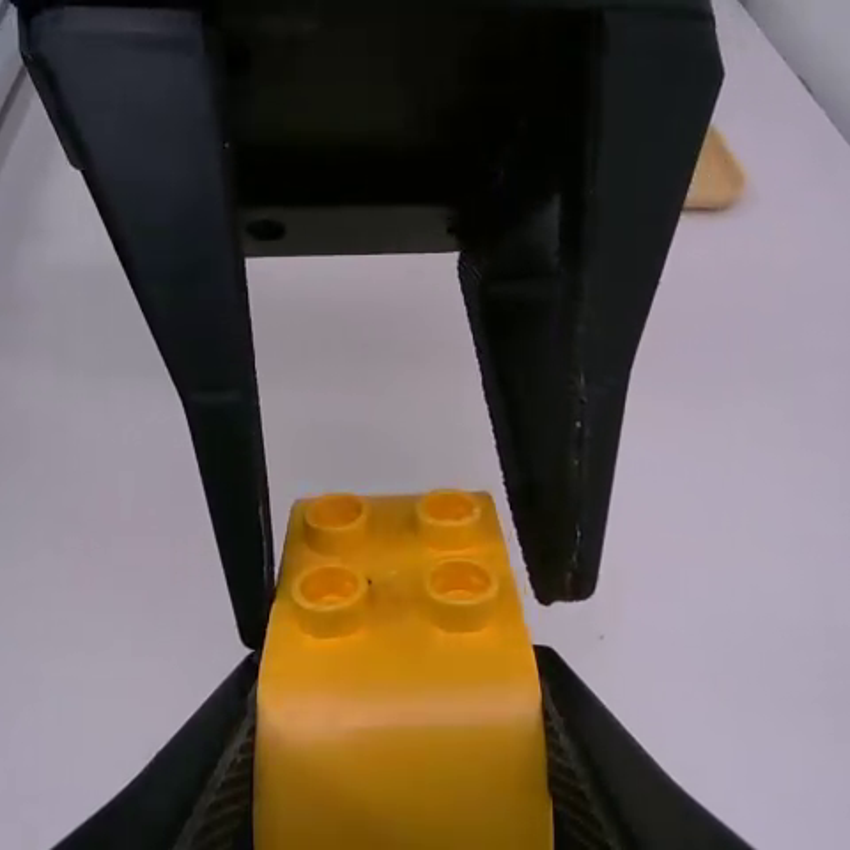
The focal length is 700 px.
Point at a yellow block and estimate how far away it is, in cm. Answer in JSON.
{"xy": [399, 734], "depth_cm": 7.4}
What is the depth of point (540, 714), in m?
0.08
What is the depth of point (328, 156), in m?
0.12
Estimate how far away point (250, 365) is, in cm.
8.4
